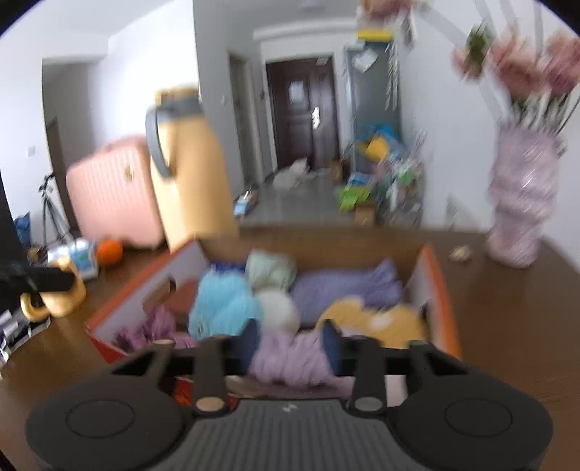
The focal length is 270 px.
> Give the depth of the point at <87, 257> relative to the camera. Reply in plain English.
The distance between the camera and the point at <87, 257> comes out to 0.44 meters.
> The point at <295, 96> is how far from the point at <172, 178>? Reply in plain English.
The point at <295, 96> lies at a distance from the point at <172, 178> of about 4.48 meters.
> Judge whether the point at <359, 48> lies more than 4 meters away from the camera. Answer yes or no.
no
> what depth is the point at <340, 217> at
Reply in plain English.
In this image, the depth of the point at <340, 217> is roughly 2.67 meters.
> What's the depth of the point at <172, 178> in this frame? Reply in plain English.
The point at <172, 178> is at a depth of 0.39 meters.
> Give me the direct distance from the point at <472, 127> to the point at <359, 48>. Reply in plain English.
Straight-line distance, the point at <472, 127> to the point at <359, 48>: 2.05 meters.
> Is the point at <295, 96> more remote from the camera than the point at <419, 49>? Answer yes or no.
yes
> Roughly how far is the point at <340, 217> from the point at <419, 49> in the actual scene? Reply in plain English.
Between the point at <340, 217> and the point at <419, 49>, the distance is 1.78 meters.
